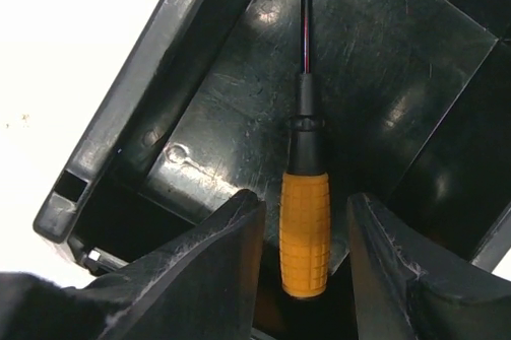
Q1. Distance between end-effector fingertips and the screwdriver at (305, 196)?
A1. 15 mm

